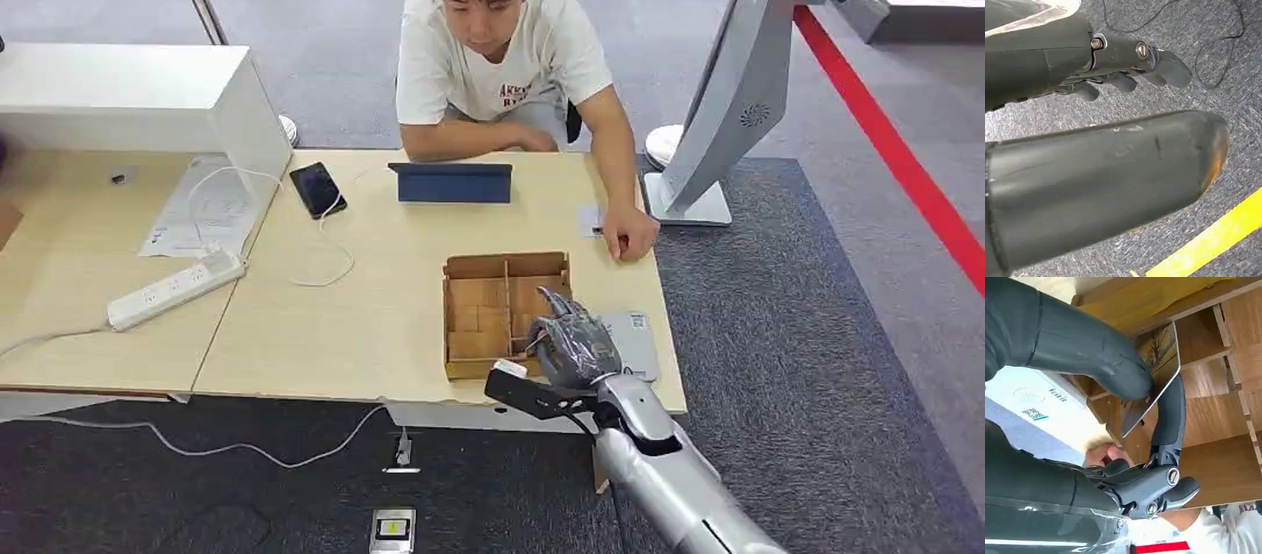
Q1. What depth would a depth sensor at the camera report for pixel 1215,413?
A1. Roughly 21.3 centimetres from the viewpoint.

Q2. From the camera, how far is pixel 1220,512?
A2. The camera is 80.1 centimetres from pixel 1220,512.

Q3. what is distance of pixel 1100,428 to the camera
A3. Around 40.0 centimetres.

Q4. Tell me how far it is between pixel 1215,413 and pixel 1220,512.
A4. Best guess: 71.6 centimetres.

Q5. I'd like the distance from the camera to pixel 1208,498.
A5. I'd estimate 21.2 centimetres.

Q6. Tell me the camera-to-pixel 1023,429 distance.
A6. About 224.0 centimetres.

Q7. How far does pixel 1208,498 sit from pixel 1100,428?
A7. Roughly 22.4 centimetres.

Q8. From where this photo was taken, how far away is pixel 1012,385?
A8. I'd estimate 25.3 centimetres.

